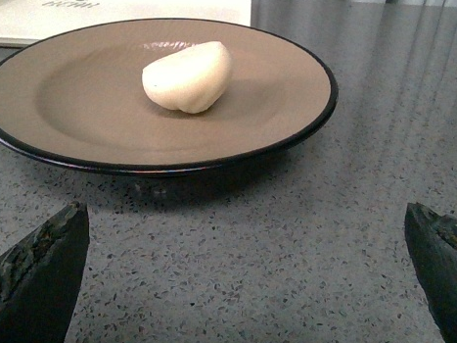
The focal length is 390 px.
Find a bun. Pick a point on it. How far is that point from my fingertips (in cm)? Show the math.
Where the fingertips would meet: pixel (237, 214), depth ≈ 10.0 cm
Bun: pixel (188, 76), depth ≈ 23.1 cm
Forward = object depth - fingertip depth = 23.1 - 10.0 = 13.1 cm
Right of the fingertips ≈ -1.9 cm
Down from the fingertips ≈ -5.2 cm
Total distance = √(forward² + right² + down²) = √(13.1² + (-1.9)² + (-5.2)²) = 14.2 cm
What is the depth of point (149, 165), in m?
0.16
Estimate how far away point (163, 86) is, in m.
0.23
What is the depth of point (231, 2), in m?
0.60
